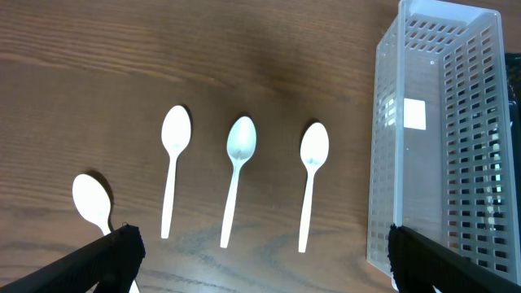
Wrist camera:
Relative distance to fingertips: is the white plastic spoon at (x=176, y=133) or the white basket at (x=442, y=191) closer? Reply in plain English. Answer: The closer one is the white plastic spoon.
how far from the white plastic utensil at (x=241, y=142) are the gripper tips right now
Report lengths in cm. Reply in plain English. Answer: approx 25.4 centimetres
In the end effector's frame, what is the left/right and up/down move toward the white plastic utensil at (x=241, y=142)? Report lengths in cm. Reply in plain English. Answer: You'd move 2.7 centimetres left and 7.5 centimetres down.
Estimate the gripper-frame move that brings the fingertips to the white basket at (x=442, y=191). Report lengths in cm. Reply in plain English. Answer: The TCP reaches the white basket at (x=442, y=191) after a tool-frame translation of 24.8 centimetres right, 14.2 centimetres down and 22.7 centimetres forward.
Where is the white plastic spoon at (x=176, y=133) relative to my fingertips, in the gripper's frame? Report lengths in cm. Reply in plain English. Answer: It's 11.2 centimetres left, 6.3 centimetres down and 24.6 centimetres forward.
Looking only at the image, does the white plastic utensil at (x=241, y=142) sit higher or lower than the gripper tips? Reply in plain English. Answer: The white plastic utensil at (x=241, y=142) is higher in the image.
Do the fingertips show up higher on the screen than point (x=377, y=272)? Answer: Yes.
